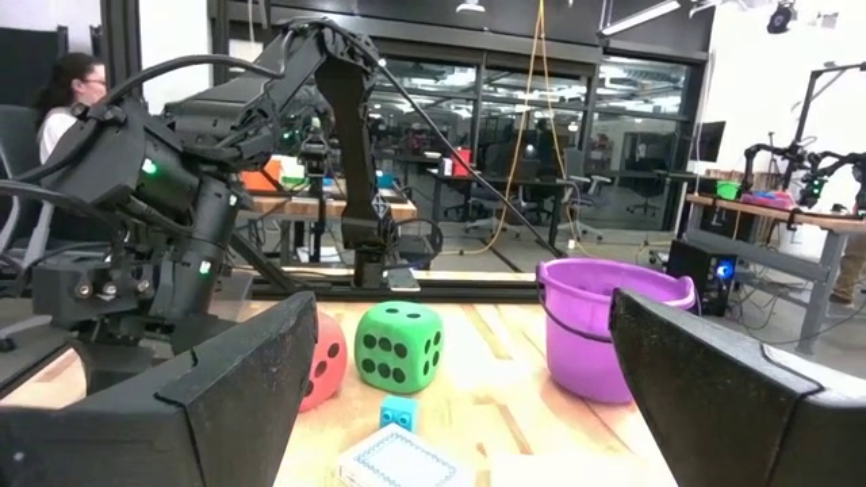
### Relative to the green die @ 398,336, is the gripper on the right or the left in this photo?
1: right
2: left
1

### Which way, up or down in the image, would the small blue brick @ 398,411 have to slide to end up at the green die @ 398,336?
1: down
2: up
2

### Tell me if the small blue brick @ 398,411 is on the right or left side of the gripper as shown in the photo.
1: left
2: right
1

